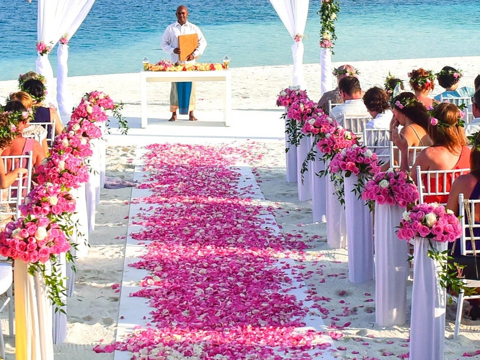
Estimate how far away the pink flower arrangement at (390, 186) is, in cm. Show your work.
Edge pixels: (363, 188), (419, 197)
Real size ≈ 36.0 cm
Size in pixels = √((419 - 363)² + (197 - 188)²) = 57 px
Focal length ≈ 920 px
Distance = focal length × real size / size in pixels = 920 × 36.0 / 57 = 581.1 cm
